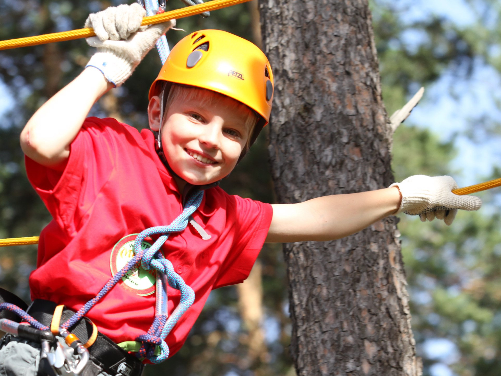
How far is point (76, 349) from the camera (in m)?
3.152
